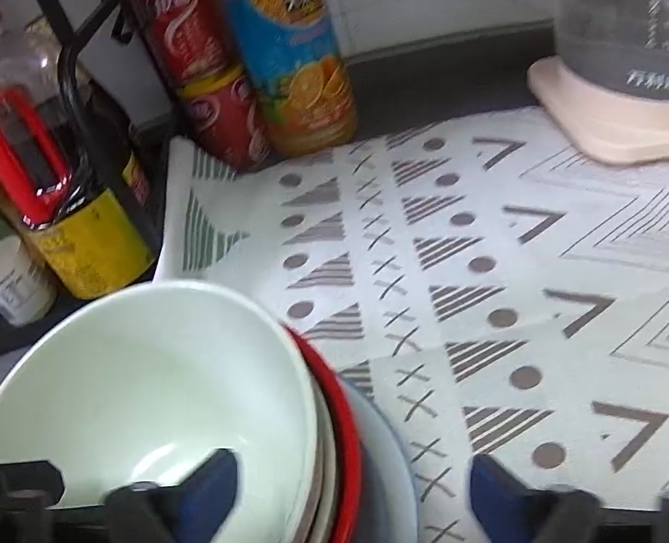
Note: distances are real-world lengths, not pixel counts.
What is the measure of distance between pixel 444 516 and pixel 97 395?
16.6 centimetres

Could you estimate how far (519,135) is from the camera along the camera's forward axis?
1.345ft

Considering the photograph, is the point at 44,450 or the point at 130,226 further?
the point at 130,226

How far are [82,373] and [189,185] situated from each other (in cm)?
22.9

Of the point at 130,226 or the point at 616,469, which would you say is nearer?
the point at 616,469

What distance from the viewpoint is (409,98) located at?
47.2 centimetres

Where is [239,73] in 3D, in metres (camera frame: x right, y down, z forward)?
(-0.079, -0.166, 0.427)

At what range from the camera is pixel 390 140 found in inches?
17.44

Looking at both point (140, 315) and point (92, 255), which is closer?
point (140, 315)

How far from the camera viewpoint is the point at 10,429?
0.172 m

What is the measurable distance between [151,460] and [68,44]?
244 millimetres

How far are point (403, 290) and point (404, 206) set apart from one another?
0.082 m

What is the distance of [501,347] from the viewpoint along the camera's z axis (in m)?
0.289

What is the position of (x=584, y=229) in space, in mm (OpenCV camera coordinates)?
(166, -31, 335)

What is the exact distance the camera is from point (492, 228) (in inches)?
14.01

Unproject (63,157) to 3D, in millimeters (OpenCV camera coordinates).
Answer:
(-178, -79, 321)

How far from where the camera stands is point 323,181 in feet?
1.418

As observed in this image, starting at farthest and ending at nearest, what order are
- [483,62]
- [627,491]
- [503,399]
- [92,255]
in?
[483,62] > [92,255] > [503,399] > [627,491]

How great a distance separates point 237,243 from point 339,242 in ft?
0.266

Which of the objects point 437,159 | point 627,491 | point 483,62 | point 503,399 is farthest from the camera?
point 483,62

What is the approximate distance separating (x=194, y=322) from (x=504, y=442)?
16.4 cm

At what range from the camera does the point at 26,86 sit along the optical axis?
11.47 inches

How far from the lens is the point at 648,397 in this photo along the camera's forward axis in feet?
0.809
